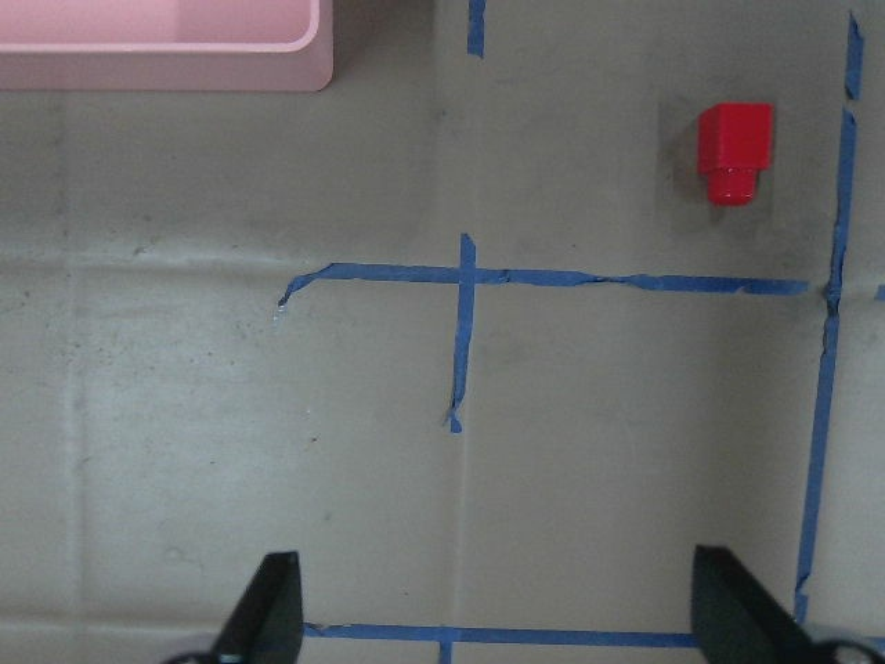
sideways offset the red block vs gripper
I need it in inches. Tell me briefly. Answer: Just about 6.1 inches right.
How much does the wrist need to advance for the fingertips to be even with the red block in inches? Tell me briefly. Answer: Around 9.0 inches forward.
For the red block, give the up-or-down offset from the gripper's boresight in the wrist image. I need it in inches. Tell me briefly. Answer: Should be 5.9 inches up.
